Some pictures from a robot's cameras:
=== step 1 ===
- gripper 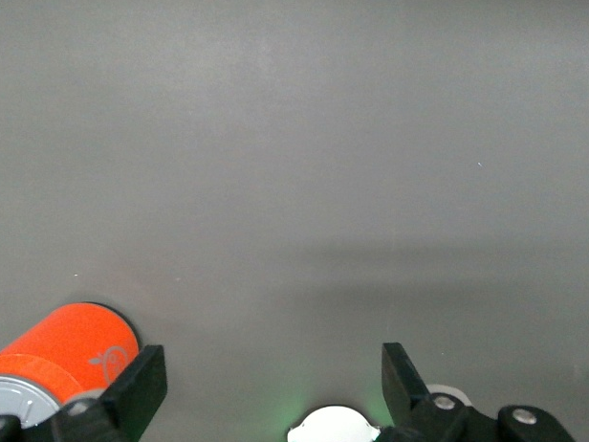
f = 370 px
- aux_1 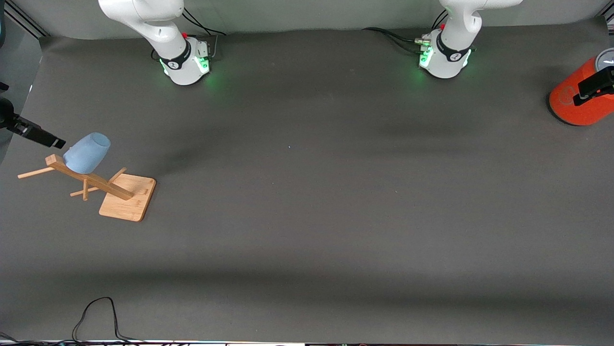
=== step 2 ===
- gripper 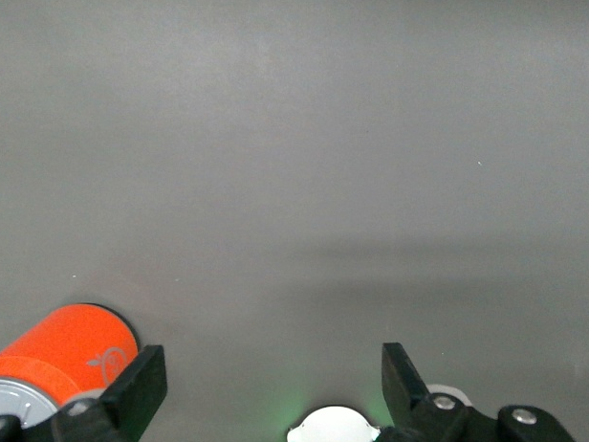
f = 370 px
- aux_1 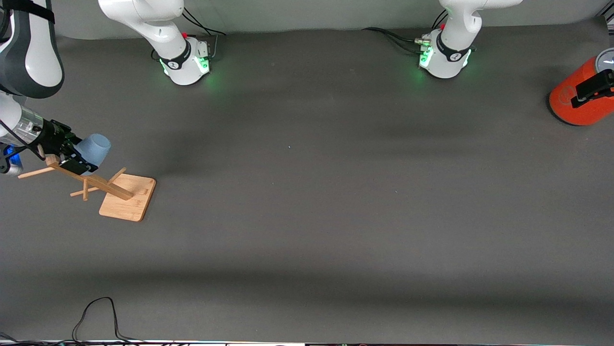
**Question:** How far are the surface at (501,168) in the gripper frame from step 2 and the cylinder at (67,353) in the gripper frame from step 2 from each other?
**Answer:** about 28.8 inches

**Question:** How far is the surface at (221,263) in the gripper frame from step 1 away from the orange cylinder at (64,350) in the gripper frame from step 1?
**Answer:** about 10.4 inches

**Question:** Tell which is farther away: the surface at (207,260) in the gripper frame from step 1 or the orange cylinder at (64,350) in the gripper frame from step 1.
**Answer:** the surface at (207,260) in the gripper frame from step 1

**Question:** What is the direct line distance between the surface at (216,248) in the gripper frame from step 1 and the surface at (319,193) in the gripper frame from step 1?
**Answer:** about 7.9 inches

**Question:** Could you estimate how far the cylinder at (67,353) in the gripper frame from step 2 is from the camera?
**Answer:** about 21.3 inches

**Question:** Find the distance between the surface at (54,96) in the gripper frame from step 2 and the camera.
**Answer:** about 23.2 inches

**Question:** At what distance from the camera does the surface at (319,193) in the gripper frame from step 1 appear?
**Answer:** about 24.4 inches

